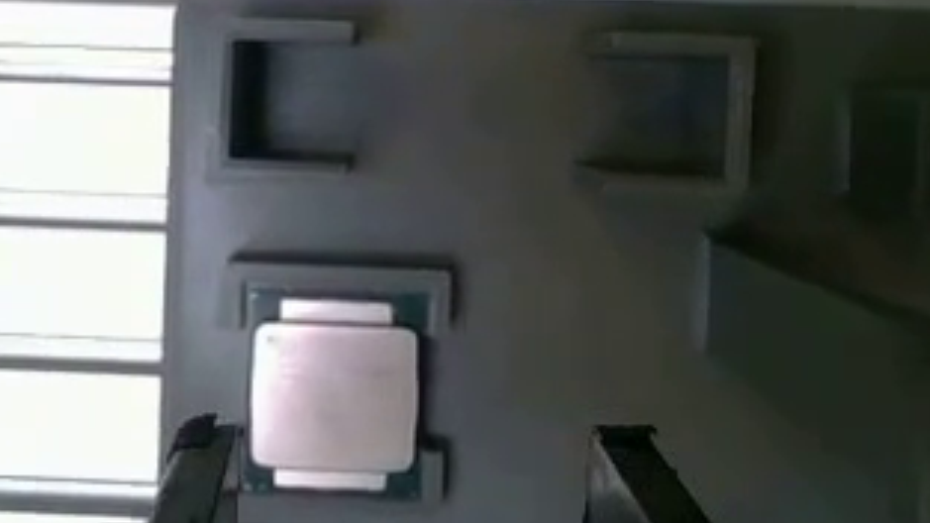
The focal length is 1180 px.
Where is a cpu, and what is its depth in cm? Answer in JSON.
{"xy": [337, 396], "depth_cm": 29.7}
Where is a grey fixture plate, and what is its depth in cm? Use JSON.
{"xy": [560, 242], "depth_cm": 31.1}
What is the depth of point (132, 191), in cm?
31.8
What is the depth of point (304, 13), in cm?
31.2
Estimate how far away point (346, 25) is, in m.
0.272
